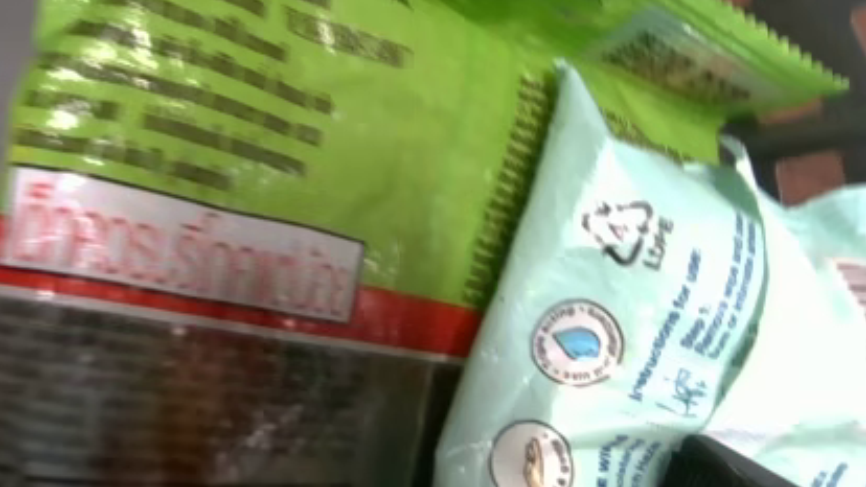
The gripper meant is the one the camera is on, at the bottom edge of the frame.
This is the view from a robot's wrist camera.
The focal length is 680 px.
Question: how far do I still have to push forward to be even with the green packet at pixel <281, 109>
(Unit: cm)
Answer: Around 0.8 cm forward.

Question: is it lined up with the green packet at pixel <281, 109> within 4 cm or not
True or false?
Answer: false

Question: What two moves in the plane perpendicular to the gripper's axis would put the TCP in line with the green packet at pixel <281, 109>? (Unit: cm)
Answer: You'd move 0.5 cm left and 5.0 cm up.

